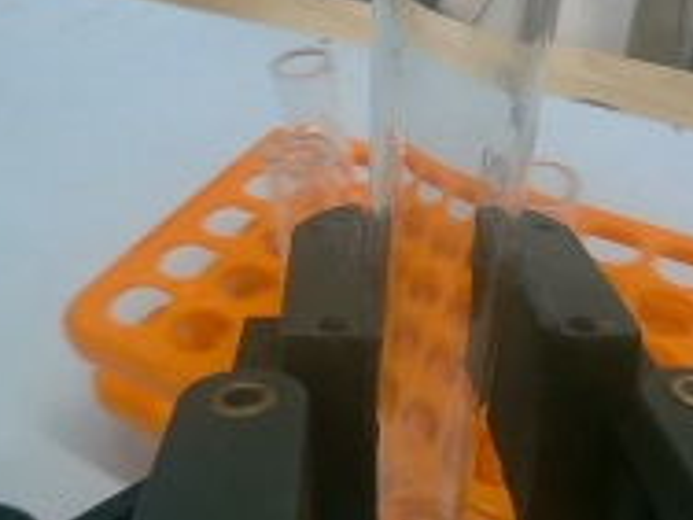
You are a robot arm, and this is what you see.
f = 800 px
The surface at (547, 499) lies at roughly 0.081m from the camera.
In this image, the depth of the surface at (267, 204) is roughly 0.268m.
The surface at (326, 12) has a depth from the camera of 0.543m.
The real-world distance between the surface at (186, 94) and the surface at (71, 138) is approximately 0.065m.
